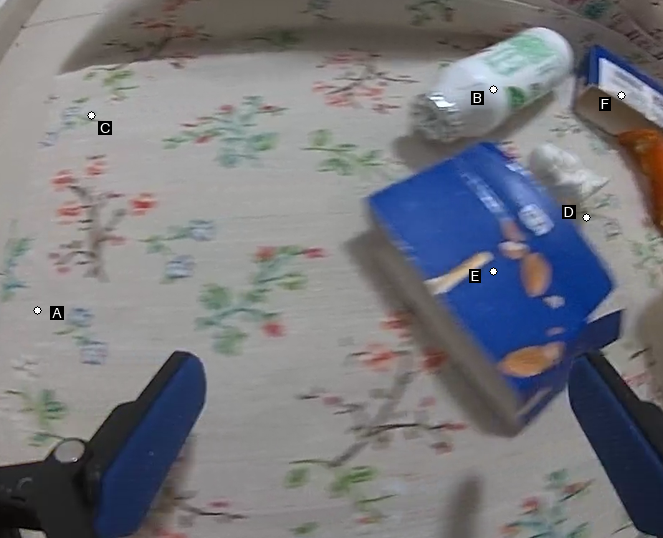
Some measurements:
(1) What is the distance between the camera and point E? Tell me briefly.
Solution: Close to 15.1cm.
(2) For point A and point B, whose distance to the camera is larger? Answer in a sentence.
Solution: Point B is farther.
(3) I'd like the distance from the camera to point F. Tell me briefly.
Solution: Estimated at 20.7cm.
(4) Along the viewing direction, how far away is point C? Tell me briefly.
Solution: 18.9cm or so.
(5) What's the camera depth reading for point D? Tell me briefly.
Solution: 19.2cm.
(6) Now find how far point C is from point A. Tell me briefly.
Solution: Looks like 10.1cm.
